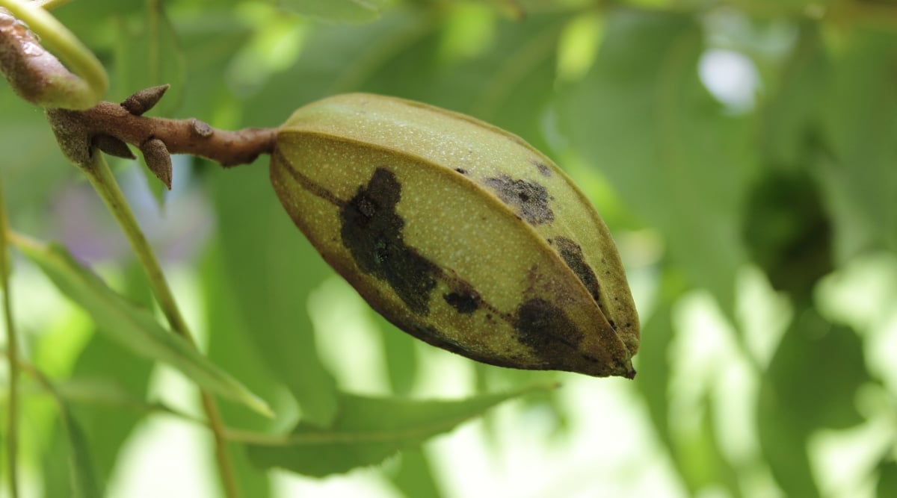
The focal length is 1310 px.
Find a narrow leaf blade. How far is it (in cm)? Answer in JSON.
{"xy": [371, 431], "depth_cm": 17.9}
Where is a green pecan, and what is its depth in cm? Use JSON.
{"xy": [457, 234], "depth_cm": 14.3}
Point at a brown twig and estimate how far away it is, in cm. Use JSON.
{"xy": [152, 135], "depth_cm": 14.0}
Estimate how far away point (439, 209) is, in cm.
14.3
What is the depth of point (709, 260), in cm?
24.4
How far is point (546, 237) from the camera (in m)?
0.14
